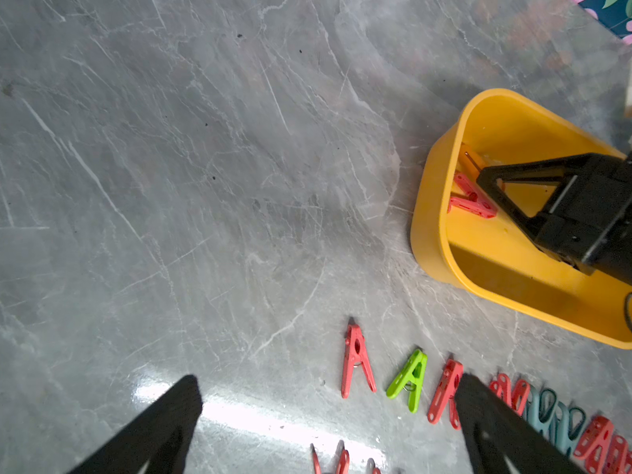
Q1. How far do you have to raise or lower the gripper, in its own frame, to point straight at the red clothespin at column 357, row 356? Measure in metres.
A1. 0.098m down

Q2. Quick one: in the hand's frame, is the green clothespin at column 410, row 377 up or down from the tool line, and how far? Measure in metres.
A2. 0.124m down

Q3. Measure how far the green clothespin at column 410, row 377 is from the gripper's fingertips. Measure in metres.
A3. about 0.171m

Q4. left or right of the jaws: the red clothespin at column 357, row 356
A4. right

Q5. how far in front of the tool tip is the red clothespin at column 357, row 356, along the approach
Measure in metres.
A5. about 0.097m

